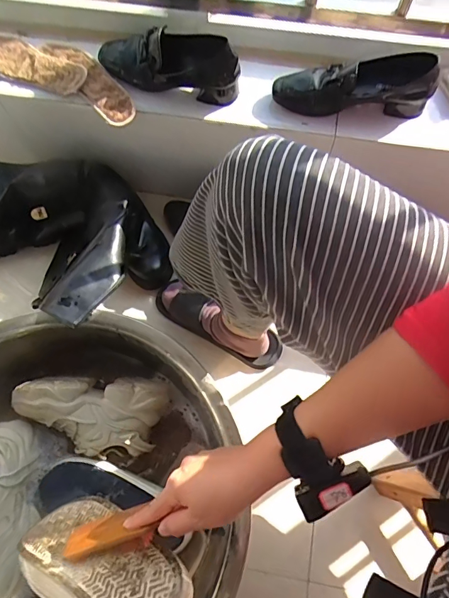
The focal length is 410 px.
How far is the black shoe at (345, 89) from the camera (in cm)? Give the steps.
Edge pixels: (272, 85), (438, 85)
Actual size across the line of sight ≈ 27.5 cm
Size in the image = 438 − 272 = 166 px
Depth = focal length × actual size ÷ size in the image = 410 × 27.5 ÷ 166 = 67.9 cm
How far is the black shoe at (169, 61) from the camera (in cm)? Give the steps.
Edge pixels: (100, 48), (239, 75)
Actual size across the line of sight ≈ 24.4 cm
Size in the image = √((239 − 100)² + (75 − 48)²) = 142 px
Depth = focal length × actual size ÷ size in the image = 410 × 24.4 ÷ 142 = 70.5 cm
